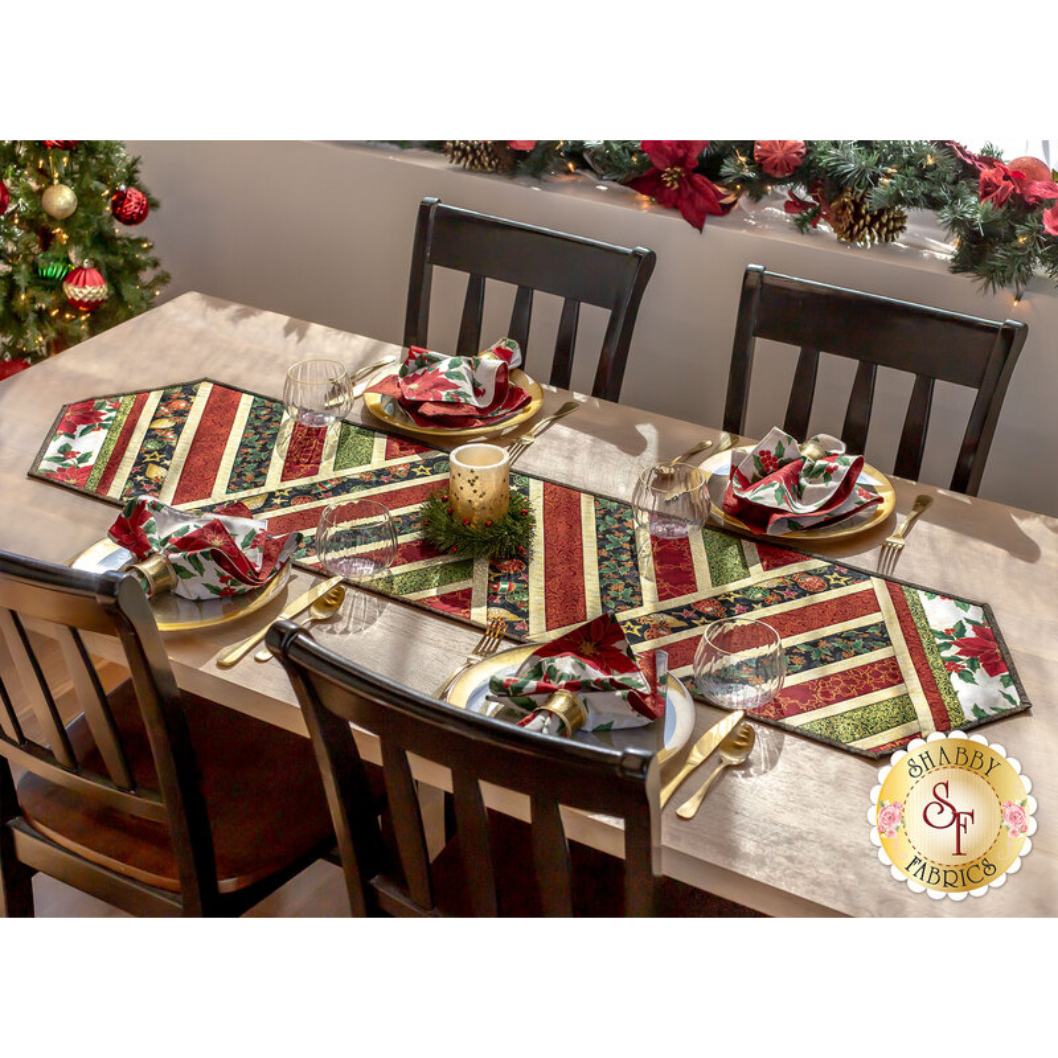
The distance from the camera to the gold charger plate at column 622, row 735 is 1.99 m.
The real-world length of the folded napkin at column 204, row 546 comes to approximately 0.23 m.
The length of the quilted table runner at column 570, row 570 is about 1.33 m.
